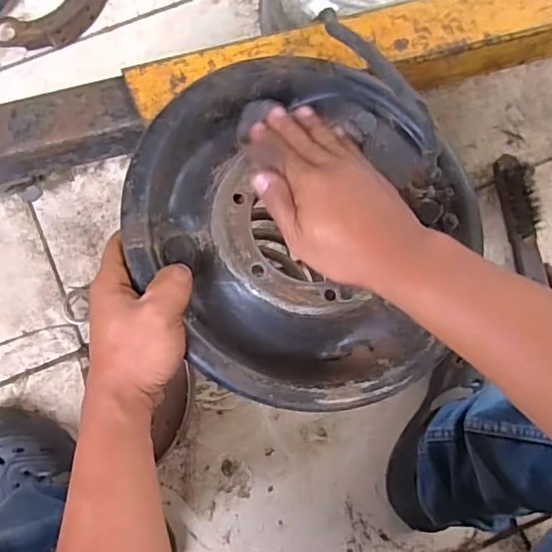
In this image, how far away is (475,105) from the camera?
2.584ft

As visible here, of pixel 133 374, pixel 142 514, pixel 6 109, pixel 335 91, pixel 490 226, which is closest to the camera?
pixel 142 514

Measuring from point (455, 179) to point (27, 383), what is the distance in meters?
0.548

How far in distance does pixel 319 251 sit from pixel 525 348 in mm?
134

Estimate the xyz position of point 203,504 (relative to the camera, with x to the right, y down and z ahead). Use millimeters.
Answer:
(-88, 275, 658)

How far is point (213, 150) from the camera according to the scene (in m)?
0.436

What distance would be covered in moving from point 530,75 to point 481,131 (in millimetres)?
112

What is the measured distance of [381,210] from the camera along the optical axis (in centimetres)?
36.4

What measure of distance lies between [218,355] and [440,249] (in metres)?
0.157

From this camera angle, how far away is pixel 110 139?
0.587 m

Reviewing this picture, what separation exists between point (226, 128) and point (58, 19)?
0.454 metres

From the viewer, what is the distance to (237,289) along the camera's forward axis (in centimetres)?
40.3

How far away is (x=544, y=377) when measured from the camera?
30.1 cm

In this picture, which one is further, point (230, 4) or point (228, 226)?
point (230, 4)

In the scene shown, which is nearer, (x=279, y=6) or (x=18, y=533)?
(x=18, y=533)

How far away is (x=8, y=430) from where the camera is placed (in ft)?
2.007

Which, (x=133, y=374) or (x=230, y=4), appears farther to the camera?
(x=230, y=4)

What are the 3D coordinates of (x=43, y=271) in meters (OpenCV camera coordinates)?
(-0.301, -0.005, 0.707)

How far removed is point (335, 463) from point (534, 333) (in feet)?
1.430

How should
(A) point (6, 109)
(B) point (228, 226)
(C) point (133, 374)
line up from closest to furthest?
(C) point (133, 374), (B) point (228, 226), (A) point (6, 109)

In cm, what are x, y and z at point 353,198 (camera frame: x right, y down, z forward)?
(4.9, -4.9, 37.0)

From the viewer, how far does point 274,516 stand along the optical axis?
66.4 centimetres

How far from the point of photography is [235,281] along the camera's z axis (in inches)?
15.86
